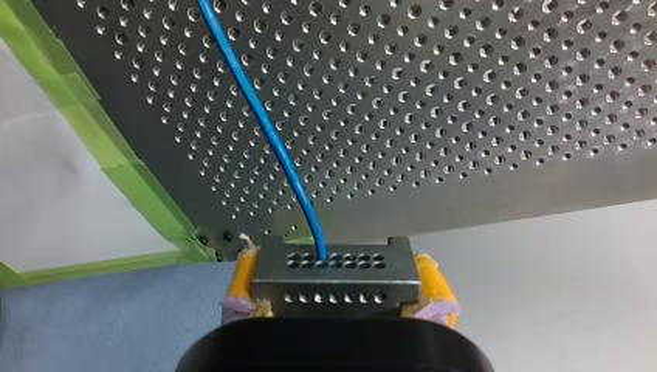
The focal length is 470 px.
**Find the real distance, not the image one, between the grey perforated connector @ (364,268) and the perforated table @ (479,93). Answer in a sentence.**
I'd say 10.3 inches.

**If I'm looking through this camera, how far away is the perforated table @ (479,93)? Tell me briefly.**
Maybe 13.4 inches.

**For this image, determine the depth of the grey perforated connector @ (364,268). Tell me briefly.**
4.5 inches.

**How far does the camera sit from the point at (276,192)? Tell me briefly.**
Depth: 17.0 inches.

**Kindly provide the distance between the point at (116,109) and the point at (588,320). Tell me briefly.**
Best guess: 24.5 inches.

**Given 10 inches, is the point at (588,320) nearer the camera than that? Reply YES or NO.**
NO

